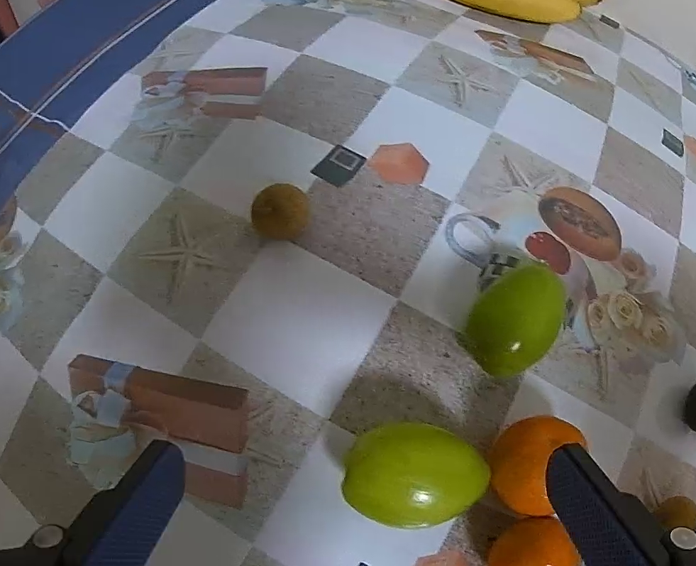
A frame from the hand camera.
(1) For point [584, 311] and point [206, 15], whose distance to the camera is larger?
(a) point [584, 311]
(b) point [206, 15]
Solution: b
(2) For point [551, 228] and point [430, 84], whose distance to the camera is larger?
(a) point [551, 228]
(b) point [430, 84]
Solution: b
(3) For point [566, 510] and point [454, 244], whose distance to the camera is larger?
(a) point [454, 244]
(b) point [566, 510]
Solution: a
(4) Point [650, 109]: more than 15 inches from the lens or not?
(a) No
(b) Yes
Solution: a
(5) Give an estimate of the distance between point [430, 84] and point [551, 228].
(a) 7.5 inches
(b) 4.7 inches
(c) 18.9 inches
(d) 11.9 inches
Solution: b
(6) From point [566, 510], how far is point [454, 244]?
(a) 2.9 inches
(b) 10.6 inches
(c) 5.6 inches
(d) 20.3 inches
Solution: c
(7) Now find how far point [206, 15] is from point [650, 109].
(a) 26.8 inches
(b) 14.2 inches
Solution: b
